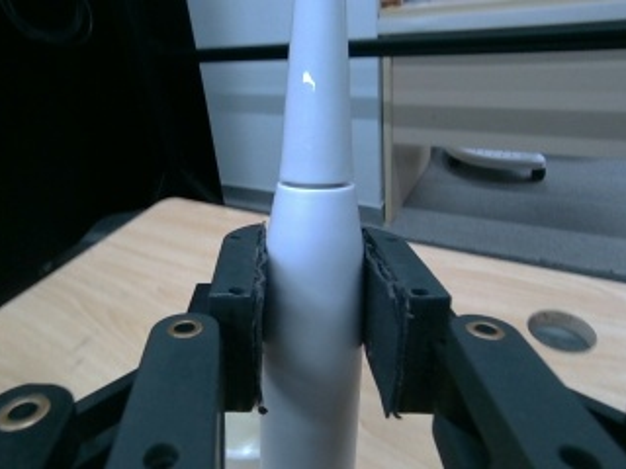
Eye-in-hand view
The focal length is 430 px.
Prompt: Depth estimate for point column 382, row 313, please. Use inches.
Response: Approximately 3.4 in.

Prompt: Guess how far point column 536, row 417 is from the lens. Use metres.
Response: Approximately 0.055 m.

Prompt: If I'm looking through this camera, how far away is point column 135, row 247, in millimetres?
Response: Approximately 549 mm.

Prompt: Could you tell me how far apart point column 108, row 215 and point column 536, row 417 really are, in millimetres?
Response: Approximately 1606 mm.

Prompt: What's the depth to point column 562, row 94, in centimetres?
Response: Approximately 112.6 cm.

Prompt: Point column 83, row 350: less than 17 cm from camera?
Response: No.

